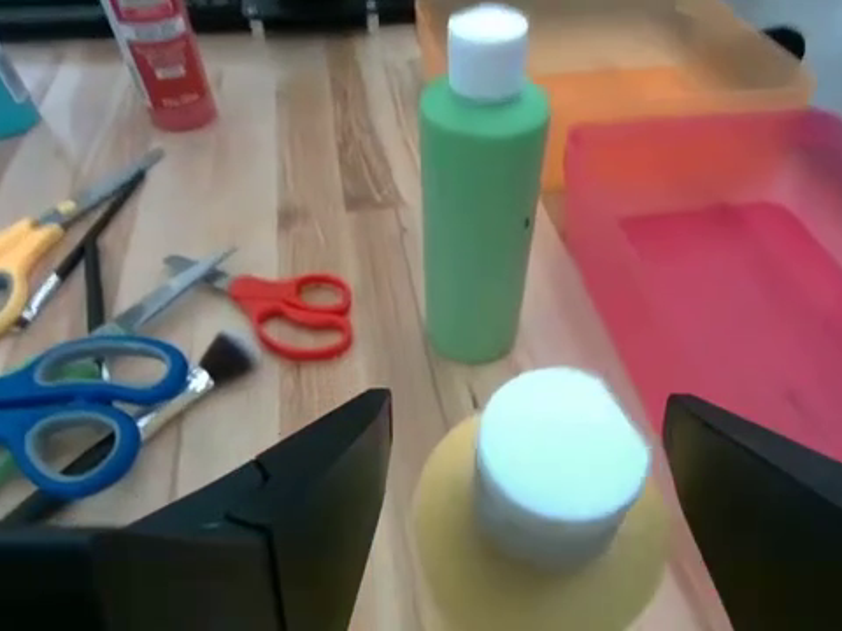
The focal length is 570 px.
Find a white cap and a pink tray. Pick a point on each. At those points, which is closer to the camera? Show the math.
White cap: pixel (486, 28), depth ≈ 18.7 cm
Pink tray: pixel (811, 300), depth ≈ 34.3 cm
Depths: 18.7 < 34.3
Closer to the camera: white cap
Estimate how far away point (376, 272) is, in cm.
33.9
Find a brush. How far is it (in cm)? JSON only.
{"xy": [228, 356], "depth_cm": 28.1}
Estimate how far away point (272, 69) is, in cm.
49.7
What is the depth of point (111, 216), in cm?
35.7
